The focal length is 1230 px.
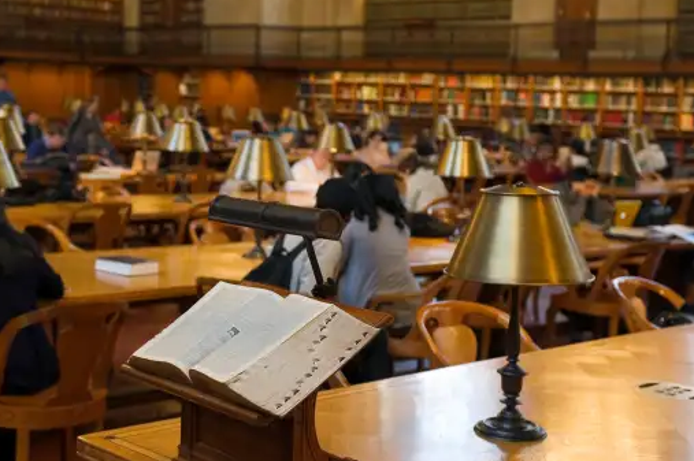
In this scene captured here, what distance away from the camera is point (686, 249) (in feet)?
24.4

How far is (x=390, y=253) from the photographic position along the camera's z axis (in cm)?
511

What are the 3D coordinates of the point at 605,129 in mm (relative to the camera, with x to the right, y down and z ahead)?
(3687, -1449, 17829)

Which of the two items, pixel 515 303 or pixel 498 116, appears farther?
pixel 498 116

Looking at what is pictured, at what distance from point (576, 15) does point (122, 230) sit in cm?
1273

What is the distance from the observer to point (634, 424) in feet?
9.42

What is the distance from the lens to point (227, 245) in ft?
20.5

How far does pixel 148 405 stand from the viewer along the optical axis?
5.53 meters

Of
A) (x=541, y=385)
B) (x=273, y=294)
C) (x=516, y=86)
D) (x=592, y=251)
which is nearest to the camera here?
(x=273, y=294)

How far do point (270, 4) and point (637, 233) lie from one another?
50.7 ft

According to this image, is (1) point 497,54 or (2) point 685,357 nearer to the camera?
(2) point 685,357

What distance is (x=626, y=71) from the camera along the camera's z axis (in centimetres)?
1724

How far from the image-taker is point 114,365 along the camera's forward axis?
625 centimetres

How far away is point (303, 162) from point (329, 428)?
20.7 ft

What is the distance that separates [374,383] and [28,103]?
19.7 meters

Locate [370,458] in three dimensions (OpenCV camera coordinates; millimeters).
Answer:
(46, 455, 2472)

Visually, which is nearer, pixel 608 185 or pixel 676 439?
pixel 676 439

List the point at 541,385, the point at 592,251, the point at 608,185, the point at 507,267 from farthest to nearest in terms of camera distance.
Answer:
the point at 608,185 → the point at 592,251 → the point at 541,385 → the point at 507,267

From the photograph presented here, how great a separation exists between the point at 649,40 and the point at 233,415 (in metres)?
16.3

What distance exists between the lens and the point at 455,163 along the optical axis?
262 inches

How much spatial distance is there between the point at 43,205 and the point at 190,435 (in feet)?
18.0

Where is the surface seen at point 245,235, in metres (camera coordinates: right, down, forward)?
(-0.57, 0.03, 6.91)

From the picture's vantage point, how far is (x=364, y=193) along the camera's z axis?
16.3ft
